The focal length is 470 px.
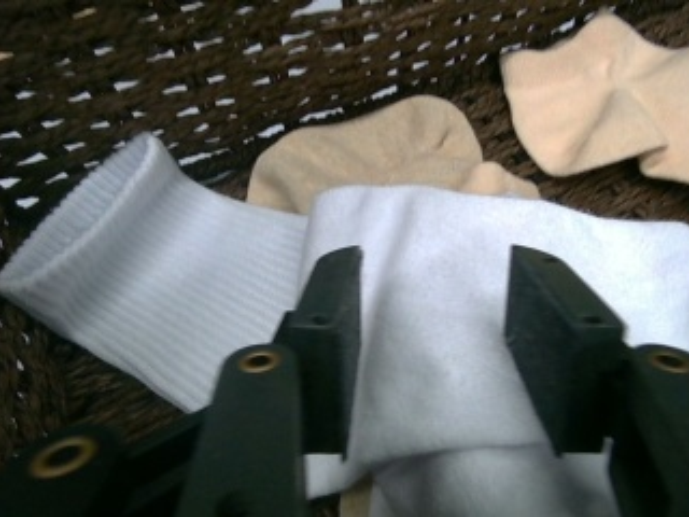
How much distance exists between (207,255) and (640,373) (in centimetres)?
13.7

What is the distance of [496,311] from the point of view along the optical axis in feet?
0.334

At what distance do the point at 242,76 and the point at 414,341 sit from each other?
4.55 inches

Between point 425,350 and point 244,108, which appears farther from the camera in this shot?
point 244,108

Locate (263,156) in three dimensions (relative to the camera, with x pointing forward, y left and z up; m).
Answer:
(0.179, 0.030, 0.038)

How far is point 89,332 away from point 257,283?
0.055 metres

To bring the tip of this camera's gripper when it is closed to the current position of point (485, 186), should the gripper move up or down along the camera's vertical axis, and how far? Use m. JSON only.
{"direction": "up", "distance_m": 0.033}

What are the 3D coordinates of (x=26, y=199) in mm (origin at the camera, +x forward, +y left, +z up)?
(173, 111, 21)

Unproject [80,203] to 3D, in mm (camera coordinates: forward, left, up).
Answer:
(159, 85, 18)

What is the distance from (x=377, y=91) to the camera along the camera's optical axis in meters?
0.192

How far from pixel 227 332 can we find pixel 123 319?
3.4 cm

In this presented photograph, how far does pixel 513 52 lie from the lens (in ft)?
0.659

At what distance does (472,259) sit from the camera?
11.4 centimetres

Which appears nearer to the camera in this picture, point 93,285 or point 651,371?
point 651,371

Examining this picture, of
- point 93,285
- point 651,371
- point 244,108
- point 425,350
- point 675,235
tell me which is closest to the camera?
point 651,371

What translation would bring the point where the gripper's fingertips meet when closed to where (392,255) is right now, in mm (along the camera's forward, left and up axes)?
(3, 8, 8)

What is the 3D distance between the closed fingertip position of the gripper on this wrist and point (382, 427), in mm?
33

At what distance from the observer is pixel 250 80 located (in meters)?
0.167

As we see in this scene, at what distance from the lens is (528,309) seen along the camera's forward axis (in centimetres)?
8.4

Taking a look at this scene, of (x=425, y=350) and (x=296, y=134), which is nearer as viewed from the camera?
(x=425, y=350)

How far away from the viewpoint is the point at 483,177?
16.1 centimetres

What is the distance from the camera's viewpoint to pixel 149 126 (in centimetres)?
16.7

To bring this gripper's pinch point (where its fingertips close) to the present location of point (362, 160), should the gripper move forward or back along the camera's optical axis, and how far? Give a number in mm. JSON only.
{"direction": "forward", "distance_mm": 66}

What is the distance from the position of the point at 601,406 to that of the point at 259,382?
5.3cm

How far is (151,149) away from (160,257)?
3.6 cm

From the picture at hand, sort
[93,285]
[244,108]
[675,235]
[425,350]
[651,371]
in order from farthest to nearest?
[244,108], [93,285], [675,235], [425,350], [651,371]

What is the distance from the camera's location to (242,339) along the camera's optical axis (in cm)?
14.8
